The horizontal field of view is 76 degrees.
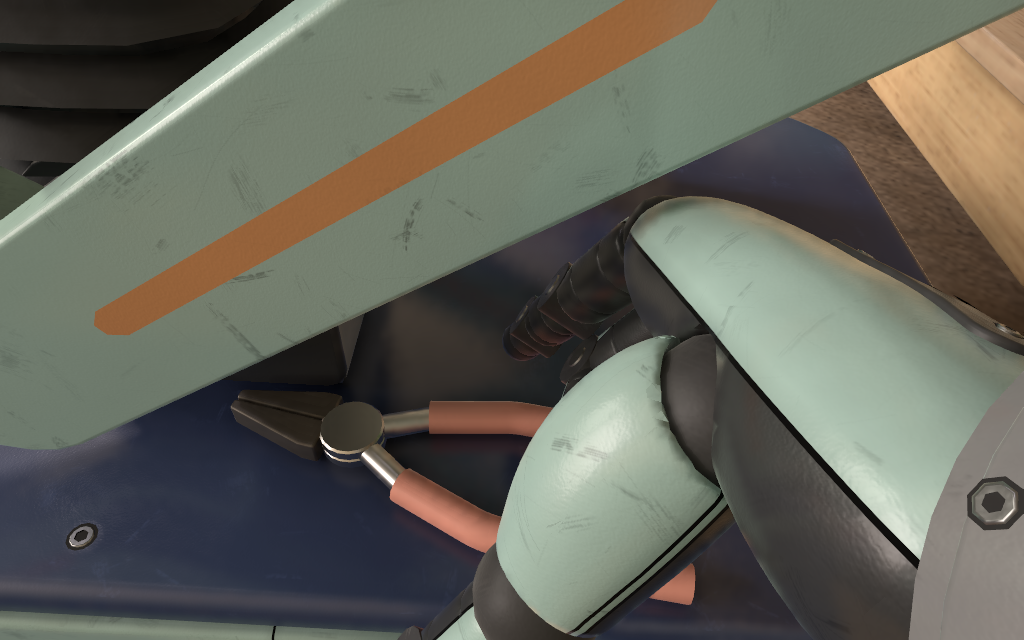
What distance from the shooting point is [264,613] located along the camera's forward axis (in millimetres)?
186

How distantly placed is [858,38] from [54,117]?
199mm

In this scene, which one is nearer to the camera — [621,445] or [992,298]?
[621,445]

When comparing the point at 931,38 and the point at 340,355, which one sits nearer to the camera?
the point at 931,38

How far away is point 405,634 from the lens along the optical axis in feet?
0.430

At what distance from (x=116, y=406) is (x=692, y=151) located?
14.9cm

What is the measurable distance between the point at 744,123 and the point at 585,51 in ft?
0.093

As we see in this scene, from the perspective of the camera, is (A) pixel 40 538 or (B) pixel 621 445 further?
(A) pixel 40 538

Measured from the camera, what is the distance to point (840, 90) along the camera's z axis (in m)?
0.101

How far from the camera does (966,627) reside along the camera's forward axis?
47 millimetres

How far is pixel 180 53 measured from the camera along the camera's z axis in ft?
0.586

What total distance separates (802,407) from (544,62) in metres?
0.062

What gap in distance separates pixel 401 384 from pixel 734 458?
0.178 metres

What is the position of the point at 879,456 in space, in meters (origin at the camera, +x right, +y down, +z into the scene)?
(0.034, 0.012, 0.060)

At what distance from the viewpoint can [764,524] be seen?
7.0 centimetres

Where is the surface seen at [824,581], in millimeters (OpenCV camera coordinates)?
(30, 25, 63)

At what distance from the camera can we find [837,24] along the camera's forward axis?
9.4 cm

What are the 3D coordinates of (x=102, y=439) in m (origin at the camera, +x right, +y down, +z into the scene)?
(-0.136, 0.040, 0.220)

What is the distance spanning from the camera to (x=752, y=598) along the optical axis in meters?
0.190

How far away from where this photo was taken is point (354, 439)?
0.212 metres

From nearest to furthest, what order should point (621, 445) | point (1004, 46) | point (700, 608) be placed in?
point (621, 445), point (700, 608), point (1004, 46)

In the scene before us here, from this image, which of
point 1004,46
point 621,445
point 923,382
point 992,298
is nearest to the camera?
point 923,382

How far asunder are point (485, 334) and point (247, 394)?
0.293ft
